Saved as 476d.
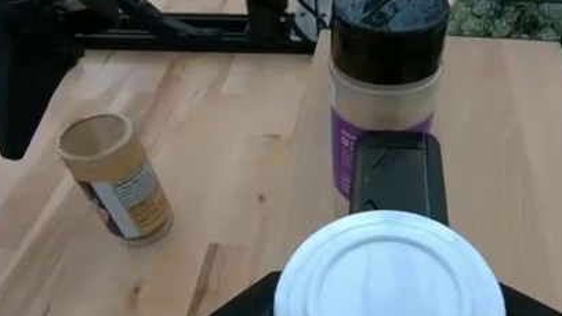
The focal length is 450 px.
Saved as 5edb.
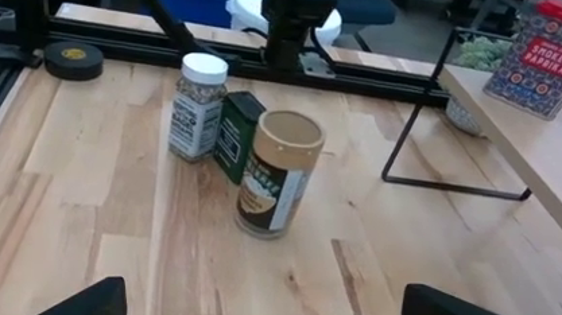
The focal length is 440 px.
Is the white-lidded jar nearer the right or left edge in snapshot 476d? right
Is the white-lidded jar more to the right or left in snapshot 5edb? left
